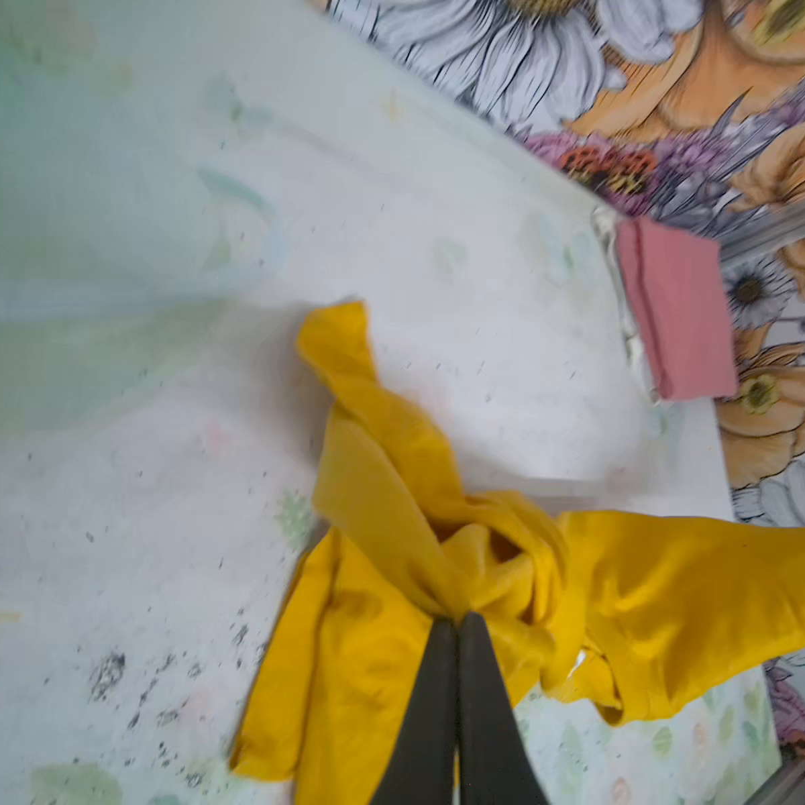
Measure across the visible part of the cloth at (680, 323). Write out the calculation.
Actual span ~ 22.2 cm
Edge pixels: (663, 225), (693, 397)
Span in the image = sqrt((693 - 663)**2 + (397 - 225)**2) = 175 px
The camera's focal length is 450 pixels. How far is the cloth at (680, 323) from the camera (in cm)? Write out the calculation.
Distance = focal length * actual span / span in the image = 450 * 22.2 / 175 = 57.1 cm
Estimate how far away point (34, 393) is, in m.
0.219
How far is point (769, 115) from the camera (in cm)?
55.3
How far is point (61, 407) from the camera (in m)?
0.224
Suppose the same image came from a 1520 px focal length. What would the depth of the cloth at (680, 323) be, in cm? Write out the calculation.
Distance = focal length * actual span / span in the image = 1520 * 22.2 / 175 = 192.8 cm
